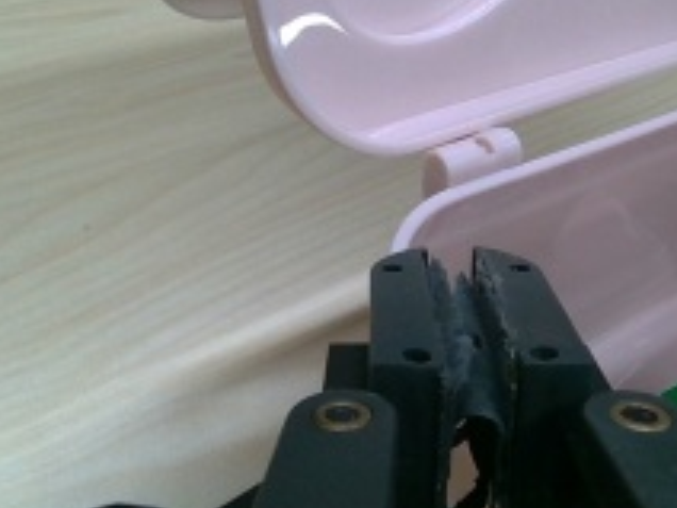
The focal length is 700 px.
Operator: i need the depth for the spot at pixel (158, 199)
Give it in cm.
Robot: 29.0 cm
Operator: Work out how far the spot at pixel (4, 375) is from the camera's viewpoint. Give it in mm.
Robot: 233 mm
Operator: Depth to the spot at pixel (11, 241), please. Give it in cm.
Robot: 26.7 cm
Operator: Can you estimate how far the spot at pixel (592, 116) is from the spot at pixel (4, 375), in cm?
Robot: 30.7 cm
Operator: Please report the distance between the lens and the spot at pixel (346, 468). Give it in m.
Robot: 0.064 m
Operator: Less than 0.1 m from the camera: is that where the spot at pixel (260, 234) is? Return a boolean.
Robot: false
